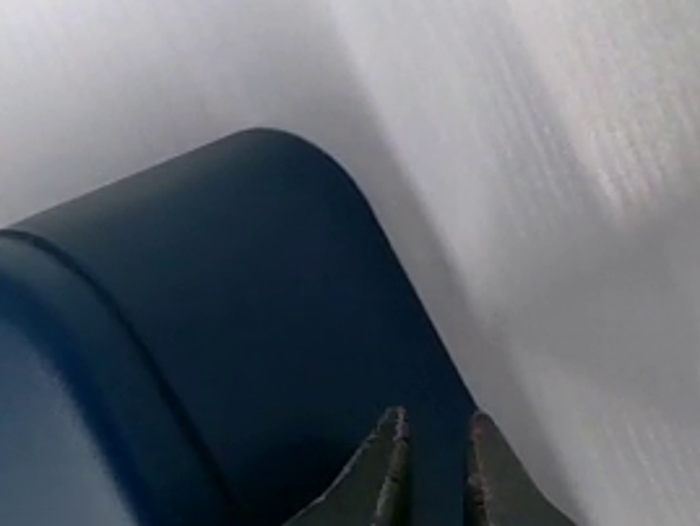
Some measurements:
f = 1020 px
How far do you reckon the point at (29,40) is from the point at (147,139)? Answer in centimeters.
3.2 centimeters.

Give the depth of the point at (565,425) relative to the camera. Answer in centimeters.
16.1 centimeters.

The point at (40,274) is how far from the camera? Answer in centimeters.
12.5 centimeters.

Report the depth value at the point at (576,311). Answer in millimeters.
152 millimeters.

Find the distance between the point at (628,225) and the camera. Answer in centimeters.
14.1 centimeters.

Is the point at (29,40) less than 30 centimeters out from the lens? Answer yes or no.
Yes.

